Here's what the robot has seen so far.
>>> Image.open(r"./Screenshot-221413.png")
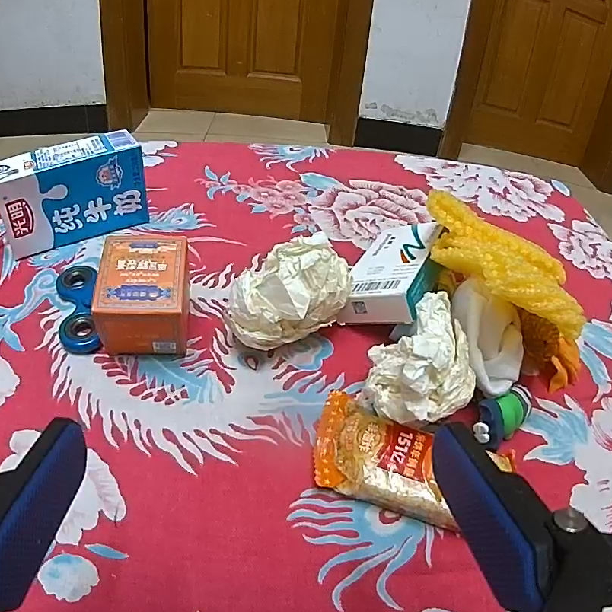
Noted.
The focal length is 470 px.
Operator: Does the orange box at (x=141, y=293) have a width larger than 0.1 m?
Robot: Nope
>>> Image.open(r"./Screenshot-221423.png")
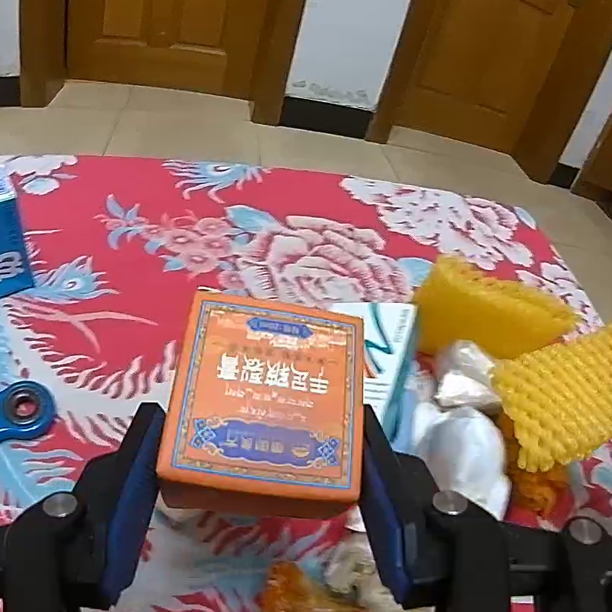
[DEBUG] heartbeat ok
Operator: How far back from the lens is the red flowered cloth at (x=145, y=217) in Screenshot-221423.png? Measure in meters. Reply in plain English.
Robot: The red flowered cloth at (x=145, y=217) in Screenshot-221423.png sits 0.310 m from the camera.
